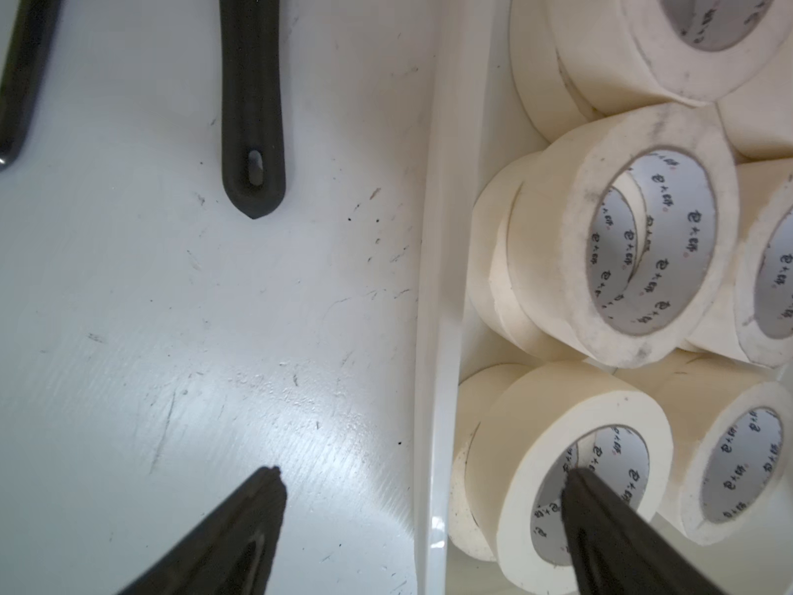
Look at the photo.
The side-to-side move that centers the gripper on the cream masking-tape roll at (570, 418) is 7 centimeters to the right.
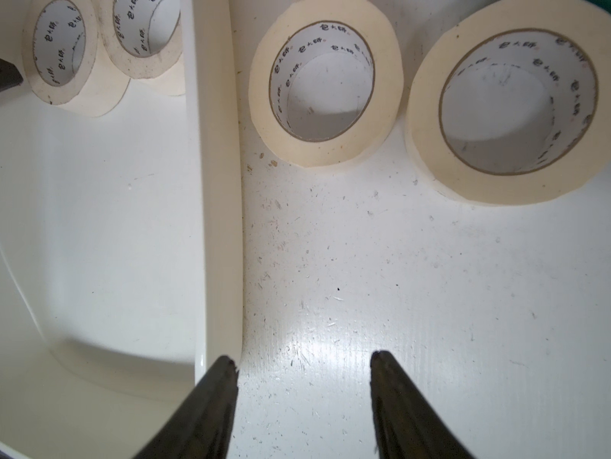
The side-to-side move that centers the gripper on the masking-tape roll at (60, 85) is 27 centimeters to the left.
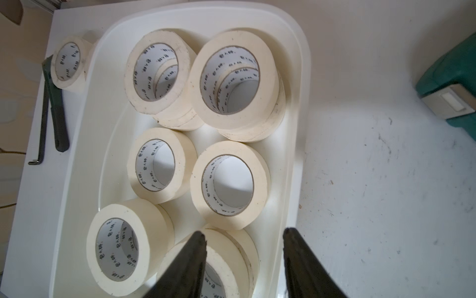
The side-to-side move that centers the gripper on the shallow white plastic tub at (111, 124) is 23 centimeters to the left.
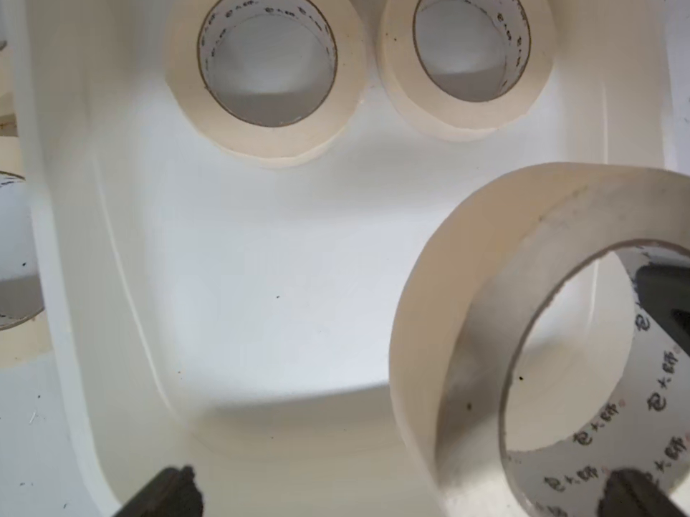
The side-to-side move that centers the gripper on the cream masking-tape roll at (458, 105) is 4 centimeters to the right.
